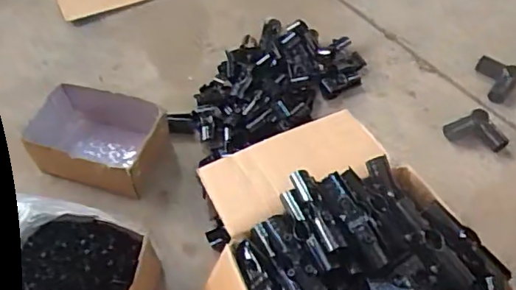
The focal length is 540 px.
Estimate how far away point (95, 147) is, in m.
0.89
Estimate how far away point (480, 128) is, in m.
0.94
